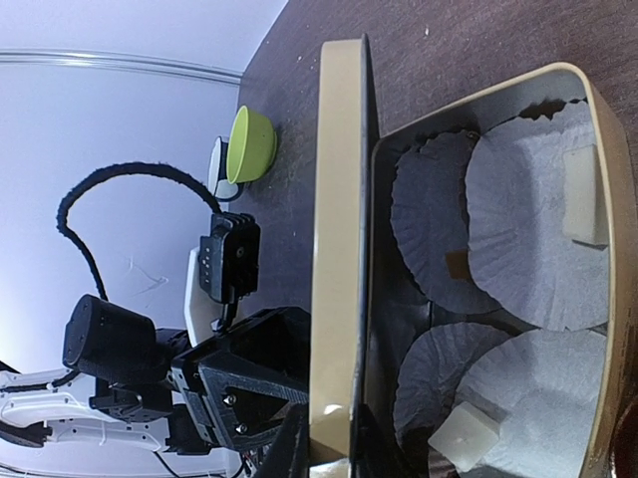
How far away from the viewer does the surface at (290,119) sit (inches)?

16.6 inches

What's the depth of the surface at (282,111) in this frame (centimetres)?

45.3 centimetres

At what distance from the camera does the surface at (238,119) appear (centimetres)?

48.1 centimetres

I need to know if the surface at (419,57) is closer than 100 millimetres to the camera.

no

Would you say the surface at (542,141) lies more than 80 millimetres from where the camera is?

yes

